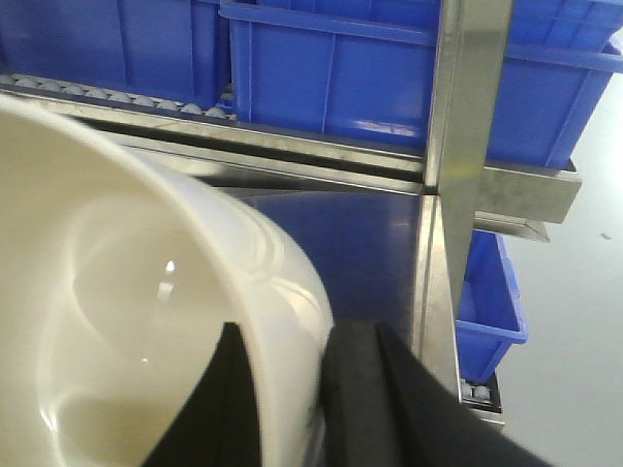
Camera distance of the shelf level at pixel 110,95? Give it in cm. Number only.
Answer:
73
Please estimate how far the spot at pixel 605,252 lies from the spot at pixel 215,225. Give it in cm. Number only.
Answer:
175
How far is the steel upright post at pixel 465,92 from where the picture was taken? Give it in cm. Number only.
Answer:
54
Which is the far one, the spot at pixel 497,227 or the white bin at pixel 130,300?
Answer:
spot at pixel 497,227
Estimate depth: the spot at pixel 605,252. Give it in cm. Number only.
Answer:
159
